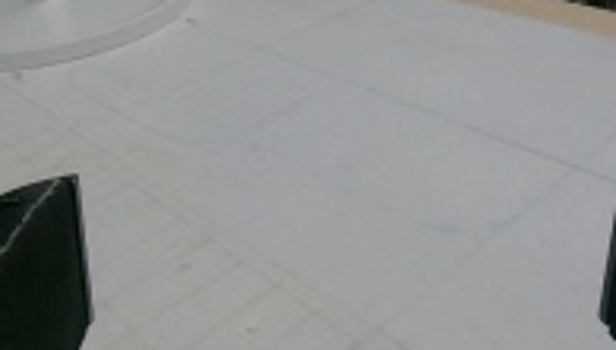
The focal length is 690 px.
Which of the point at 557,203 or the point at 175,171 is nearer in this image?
the point at 557,203

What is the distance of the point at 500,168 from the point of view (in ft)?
0.966

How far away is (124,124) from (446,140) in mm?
160

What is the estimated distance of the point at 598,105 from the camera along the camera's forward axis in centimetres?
33.3

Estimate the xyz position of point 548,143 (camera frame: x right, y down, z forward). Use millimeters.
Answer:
(105, -14, 308)

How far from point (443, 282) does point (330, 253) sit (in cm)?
4.2

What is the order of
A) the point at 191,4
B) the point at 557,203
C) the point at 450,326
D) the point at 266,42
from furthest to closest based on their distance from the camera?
the point at 191,4 → the point at 266,42 → the point at 557,203 → the point at 450,326

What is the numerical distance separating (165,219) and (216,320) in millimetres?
64

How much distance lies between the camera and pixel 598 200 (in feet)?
0.891

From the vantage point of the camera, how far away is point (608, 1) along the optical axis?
1672 millimetres

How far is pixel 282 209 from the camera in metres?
0.280

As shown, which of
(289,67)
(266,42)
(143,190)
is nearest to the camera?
(143,190)

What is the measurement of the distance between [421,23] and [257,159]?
0.174 metres

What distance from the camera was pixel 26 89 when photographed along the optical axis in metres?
0.391

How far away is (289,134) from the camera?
1.079 feet

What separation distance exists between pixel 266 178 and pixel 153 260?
66 mm

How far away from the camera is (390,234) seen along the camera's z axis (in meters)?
0.262

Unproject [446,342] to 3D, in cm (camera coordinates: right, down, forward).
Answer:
(4.3, 5.2, 21.6)

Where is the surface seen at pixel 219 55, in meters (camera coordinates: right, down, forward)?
(-0.054, -0.072, 0.412)

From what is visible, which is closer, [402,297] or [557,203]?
[402,297]

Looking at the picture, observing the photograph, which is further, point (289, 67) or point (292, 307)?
point (289, 67)

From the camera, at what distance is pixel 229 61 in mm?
403

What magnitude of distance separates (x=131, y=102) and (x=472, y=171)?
0.605 feet
